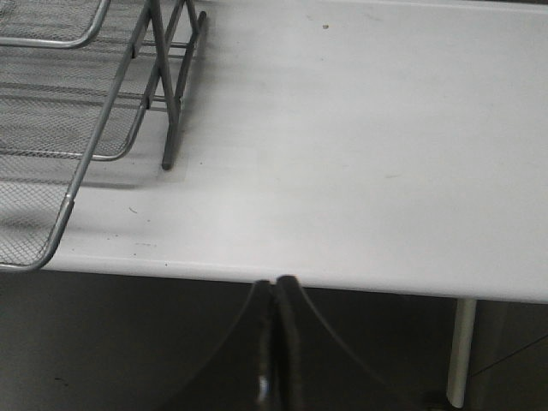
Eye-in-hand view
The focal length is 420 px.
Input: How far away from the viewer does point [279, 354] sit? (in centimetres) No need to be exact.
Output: About 10 centimetres.
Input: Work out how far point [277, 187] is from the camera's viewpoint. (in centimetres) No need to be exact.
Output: About 45 centimetres.
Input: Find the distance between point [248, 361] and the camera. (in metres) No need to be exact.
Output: About 0.07 metres.
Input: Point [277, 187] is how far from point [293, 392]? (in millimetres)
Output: About 382 millimetres.
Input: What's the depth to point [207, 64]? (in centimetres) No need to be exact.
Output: About 56 centimetres.
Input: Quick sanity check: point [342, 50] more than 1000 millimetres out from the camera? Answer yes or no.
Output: No.
